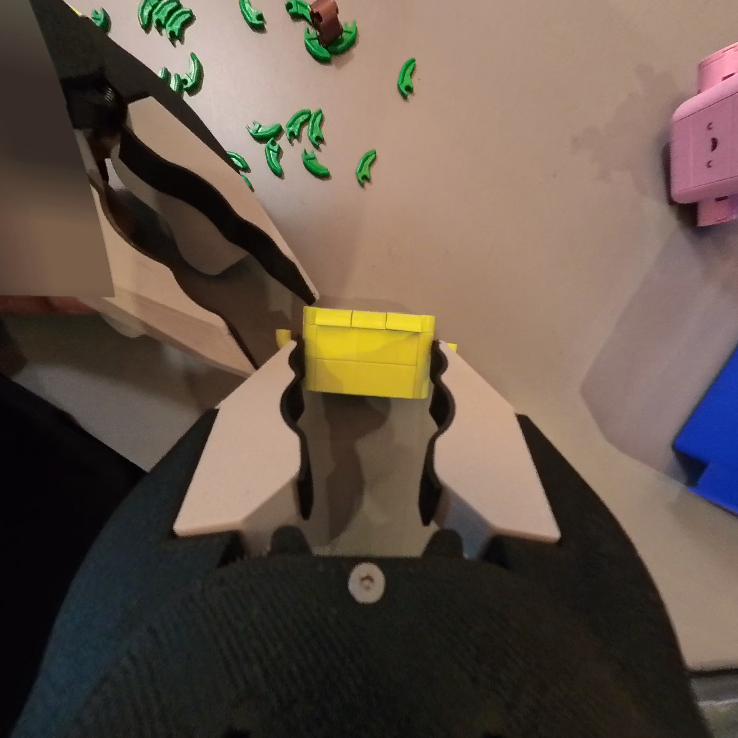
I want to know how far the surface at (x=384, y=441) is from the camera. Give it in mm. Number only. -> 190
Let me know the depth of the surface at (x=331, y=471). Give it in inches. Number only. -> 7.6
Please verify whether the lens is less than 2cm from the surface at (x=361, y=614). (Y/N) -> N.
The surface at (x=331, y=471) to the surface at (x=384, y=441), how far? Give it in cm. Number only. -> 3.8
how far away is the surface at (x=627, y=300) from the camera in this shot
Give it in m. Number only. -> 0.177
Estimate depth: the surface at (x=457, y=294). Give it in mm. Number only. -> 180
